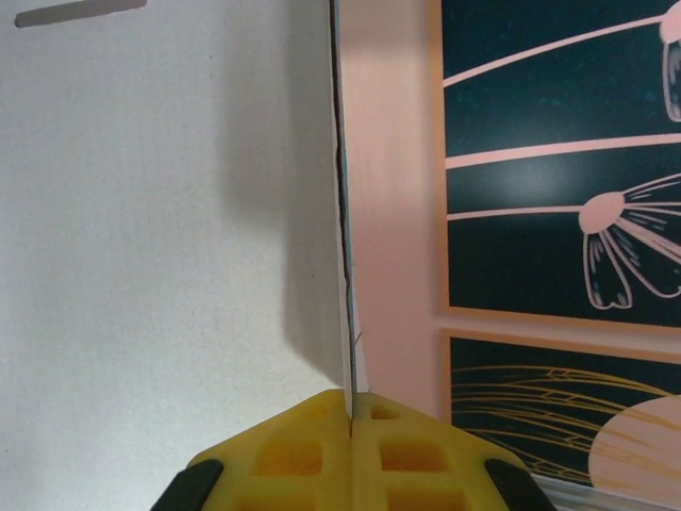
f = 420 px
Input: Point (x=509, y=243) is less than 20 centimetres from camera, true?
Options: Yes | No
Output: No
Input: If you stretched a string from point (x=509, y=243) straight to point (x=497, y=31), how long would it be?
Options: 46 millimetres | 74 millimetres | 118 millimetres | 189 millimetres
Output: 189 millimetres
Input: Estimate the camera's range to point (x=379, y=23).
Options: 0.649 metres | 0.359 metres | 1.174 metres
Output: 0.359 metres
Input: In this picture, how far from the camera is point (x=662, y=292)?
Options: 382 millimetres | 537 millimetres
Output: 382 millimetres
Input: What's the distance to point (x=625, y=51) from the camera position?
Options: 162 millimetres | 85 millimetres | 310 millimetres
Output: 310 millimetres
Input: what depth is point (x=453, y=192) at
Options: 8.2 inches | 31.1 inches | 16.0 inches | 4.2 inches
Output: 16.0 inches
